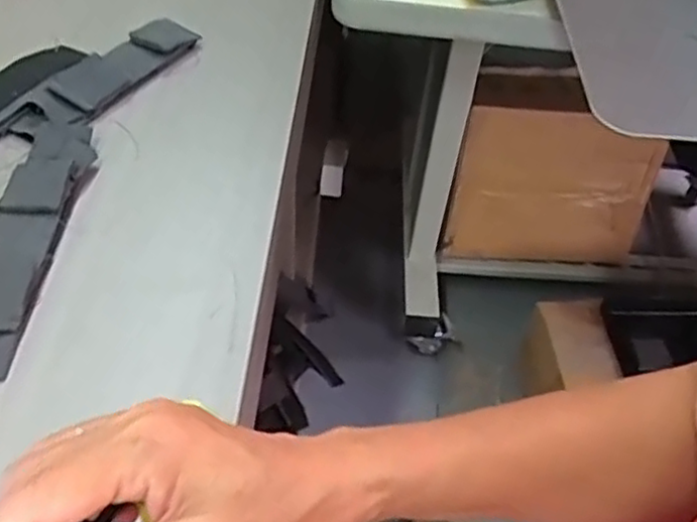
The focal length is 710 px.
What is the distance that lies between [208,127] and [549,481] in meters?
0.42

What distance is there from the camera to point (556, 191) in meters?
1.23

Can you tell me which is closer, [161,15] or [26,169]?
[26,169]

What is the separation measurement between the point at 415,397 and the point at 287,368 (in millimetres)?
340

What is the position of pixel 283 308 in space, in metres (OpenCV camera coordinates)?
(-0.101, 0.075, 1.116)

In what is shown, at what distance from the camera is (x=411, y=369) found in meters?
1.31

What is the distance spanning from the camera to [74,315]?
473 millimetres

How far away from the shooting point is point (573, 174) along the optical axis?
1.20 meters

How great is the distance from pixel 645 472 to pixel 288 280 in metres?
0.83

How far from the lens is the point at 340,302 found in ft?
4.40

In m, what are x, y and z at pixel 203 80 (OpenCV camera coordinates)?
(-0.135, -0.168, 0.662)

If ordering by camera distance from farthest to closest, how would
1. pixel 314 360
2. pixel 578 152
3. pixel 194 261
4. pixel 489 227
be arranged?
pixel 489 227, pixel 578 152, pixel 314 360, pixel 194 261

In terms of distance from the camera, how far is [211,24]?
2.383 ft

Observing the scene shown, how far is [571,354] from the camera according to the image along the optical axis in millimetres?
1110

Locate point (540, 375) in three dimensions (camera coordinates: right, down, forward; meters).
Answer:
(0.309, 0.185, 1.127)

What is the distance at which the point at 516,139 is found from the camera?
1169 mm

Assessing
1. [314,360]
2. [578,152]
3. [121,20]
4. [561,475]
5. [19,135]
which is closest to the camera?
[561,475]

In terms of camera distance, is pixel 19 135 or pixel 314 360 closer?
pixel 19 135

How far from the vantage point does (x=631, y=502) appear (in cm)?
33.9

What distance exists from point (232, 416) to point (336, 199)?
1.00 metres

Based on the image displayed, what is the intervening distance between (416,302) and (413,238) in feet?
0.41

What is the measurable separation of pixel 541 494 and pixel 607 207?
1002 mm

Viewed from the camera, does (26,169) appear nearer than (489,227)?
Yes
